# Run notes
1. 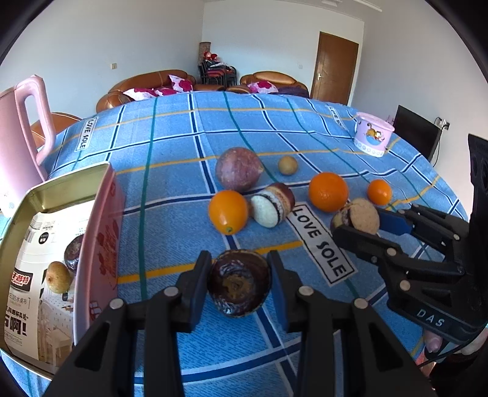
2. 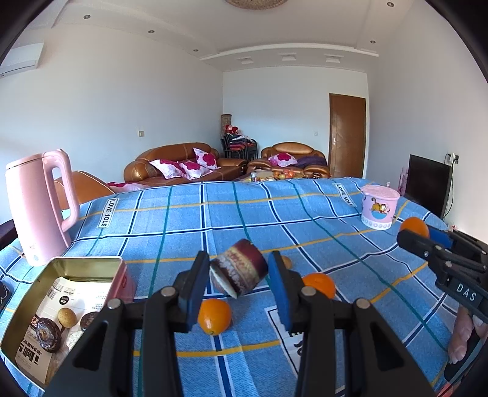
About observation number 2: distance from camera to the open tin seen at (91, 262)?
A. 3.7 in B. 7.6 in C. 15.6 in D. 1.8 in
B.
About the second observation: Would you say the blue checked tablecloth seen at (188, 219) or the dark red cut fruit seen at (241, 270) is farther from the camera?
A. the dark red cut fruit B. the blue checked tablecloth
B.
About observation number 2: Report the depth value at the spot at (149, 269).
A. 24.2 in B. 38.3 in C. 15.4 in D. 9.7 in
D.
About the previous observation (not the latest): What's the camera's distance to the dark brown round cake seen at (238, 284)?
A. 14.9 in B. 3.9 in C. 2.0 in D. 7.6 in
B.
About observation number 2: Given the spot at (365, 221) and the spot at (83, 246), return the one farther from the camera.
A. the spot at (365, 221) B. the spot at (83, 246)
A.
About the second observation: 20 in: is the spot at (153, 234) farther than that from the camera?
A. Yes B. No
B.
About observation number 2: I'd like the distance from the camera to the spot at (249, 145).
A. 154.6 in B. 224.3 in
A.
